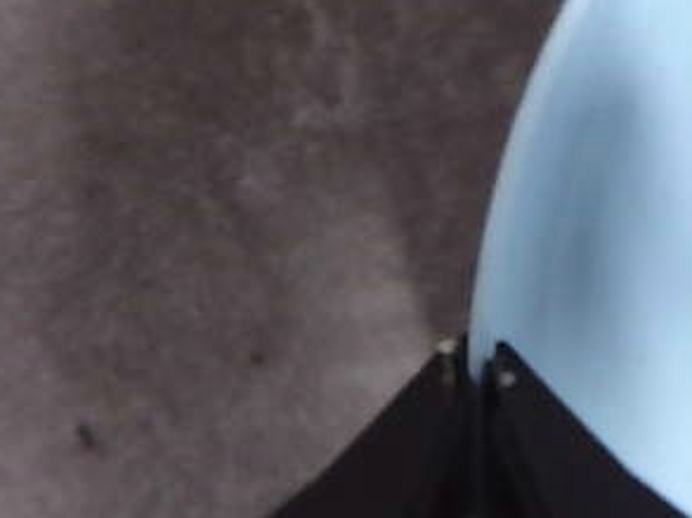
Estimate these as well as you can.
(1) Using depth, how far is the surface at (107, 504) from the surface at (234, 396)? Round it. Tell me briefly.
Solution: Close to 3 cm.
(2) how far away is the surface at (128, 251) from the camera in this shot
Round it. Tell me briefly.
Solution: 19 cm.
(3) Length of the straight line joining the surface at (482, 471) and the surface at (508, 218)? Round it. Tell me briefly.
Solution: About 4 cm apart.
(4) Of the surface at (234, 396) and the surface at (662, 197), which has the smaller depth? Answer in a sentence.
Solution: The surface at (662, 197) is nearer the lens.
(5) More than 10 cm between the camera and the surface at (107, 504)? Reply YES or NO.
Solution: YES.
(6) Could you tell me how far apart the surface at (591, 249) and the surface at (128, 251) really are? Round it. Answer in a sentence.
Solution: My estimate is 8 cm.
